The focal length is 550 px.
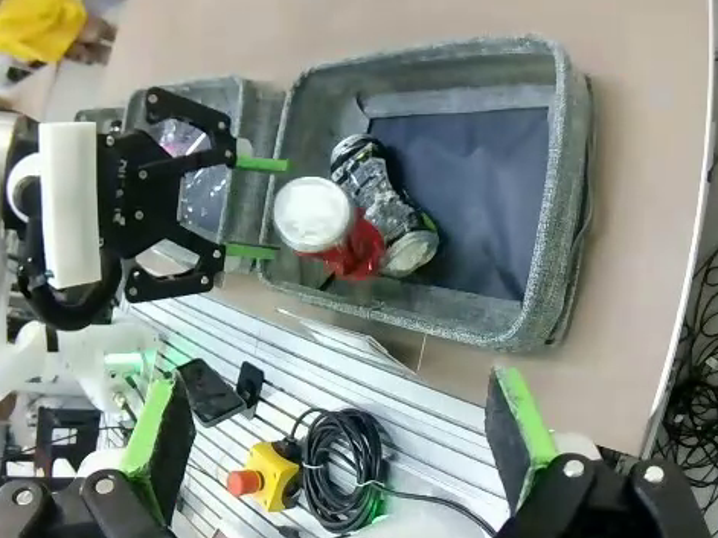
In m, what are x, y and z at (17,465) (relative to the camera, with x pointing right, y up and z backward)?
(-1.975, -1.183, -2.679)

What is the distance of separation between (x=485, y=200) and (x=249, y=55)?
0.45 meters

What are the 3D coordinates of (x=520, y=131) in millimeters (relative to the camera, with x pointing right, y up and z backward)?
(137, 114, -444)

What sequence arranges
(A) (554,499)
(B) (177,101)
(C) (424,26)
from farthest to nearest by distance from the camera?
(C) (424,26)
(B) (177,101)
(A) (554,499)

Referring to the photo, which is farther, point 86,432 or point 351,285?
point 86,432

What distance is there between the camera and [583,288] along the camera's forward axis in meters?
0.40

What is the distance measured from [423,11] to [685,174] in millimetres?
321

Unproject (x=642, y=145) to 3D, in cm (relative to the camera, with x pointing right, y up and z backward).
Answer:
(21.7, 9.1, -37.9)

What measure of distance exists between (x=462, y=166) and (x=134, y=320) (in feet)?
3.00

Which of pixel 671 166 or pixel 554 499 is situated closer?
pixel 554 499

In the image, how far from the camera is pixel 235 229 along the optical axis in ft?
1.95

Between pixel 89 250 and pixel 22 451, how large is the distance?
10.519 feet

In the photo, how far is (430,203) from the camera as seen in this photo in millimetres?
500

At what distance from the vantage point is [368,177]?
503mm

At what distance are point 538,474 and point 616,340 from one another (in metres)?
0.32

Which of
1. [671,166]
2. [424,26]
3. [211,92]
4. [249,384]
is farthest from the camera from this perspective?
[249,384]

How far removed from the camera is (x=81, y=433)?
212.5 cm

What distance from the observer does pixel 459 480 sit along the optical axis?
59.2cm

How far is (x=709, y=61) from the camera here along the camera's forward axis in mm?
344

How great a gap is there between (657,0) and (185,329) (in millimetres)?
919

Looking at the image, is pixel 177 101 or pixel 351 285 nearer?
pixel 177 101

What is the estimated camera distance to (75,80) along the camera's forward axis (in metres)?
2.44

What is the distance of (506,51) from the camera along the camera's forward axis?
1.246 feet
